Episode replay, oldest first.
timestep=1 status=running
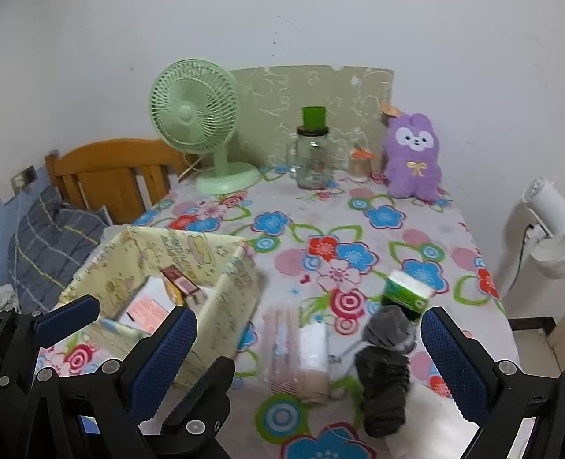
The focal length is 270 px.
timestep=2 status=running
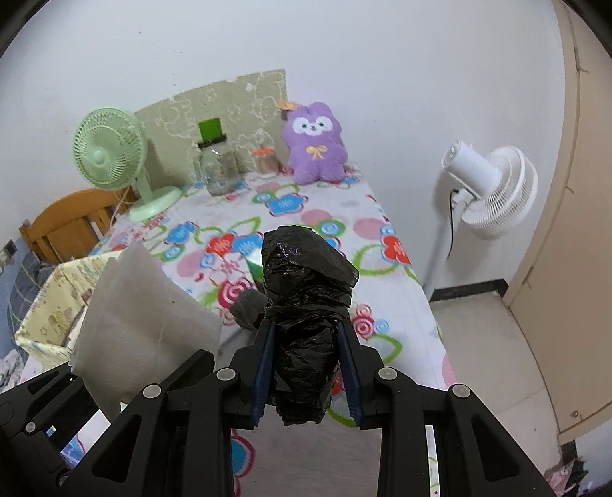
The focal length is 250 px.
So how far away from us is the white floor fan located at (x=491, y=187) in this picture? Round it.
49 cm.
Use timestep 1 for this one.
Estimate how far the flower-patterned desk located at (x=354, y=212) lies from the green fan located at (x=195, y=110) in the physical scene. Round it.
38 cm.
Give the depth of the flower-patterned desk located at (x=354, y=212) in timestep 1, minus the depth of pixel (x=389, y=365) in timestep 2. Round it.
31 cm.
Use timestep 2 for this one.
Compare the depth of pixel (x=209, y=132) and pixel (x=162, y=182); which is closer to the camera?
Pixel (x=209, y=132).
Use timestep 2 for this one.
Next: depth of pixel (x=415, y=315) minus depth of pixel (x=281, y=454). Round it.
10 cm.
